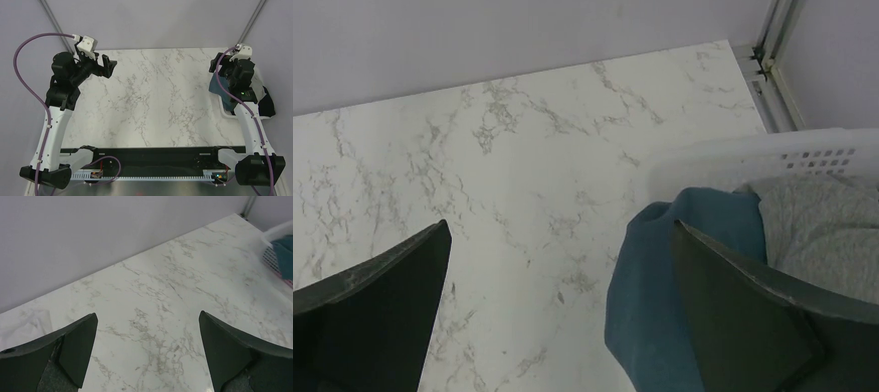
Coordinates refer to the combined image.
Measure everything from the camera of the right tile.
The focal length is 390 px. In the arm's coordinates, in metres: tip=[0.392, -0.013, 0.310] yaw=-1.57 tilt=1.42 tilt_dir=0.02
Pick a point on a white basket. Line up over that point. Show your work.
White basket: pixel (725, 160)
Going straight down, the gripper lands at: (605, 350)
Gap right in the picture ≈ 0.131 m
Gap up in the picture ≈ 0.148 m
Picture right, in the arm's axes = (cos(yaw), sin(yaw)) = (cos(-1.57), sin(-1.57)) = (0.001, -1.000)
Picture up, in the arm's axes = (-sin(yaw), cos(yaw)) = (1.000, 0.001)
Move = gap right * picture right + gap up * picture up = 0.131 * (0.001, -1.000) + 0.148 * (1.000, 0.001) = (0.148, -0.131) m
Target = tip + move = (0.392, -0.013) + (0.148, -0.131) = (0.540, -0.144) m
Length of the move = sqrt(0.148^2 + (-0.131)^2) = 0.198 m
Lined up before the move (within 0.02 m)? 0.198 >= 0.02, so no
